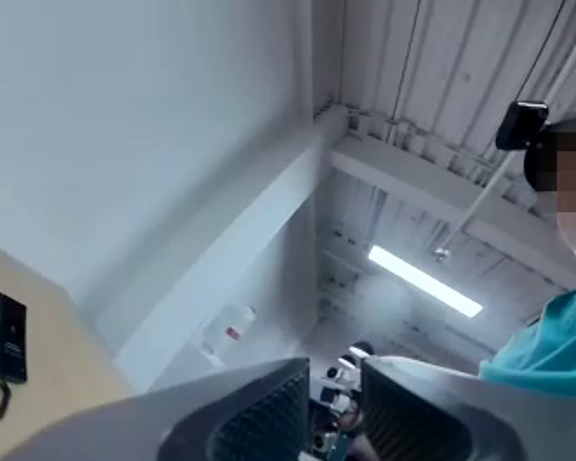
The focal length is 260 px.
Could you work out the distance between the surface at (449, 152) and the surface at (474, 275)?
139 cm
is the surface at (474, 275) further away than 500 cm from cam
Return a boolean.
false
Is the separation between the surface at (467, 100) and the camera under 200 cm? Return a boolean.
true
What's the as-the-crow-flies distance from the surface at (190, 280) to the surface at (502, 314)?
307 cm
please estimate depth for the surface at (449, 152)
153 cm
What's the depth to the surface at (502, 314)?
226 cm
